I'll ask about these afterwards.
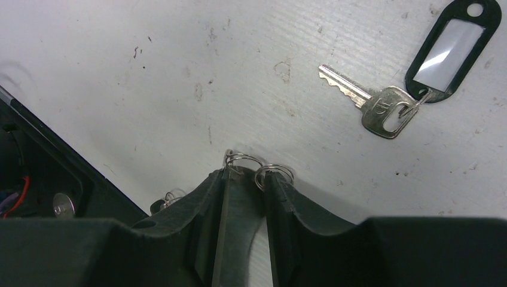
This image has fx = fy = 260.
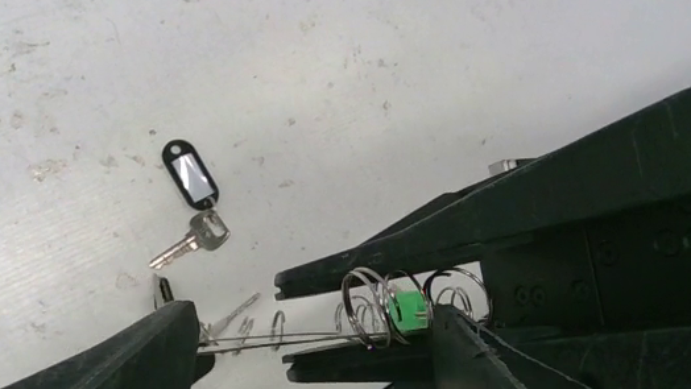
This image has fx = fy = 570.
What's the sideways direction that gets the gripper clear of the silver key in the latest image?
right
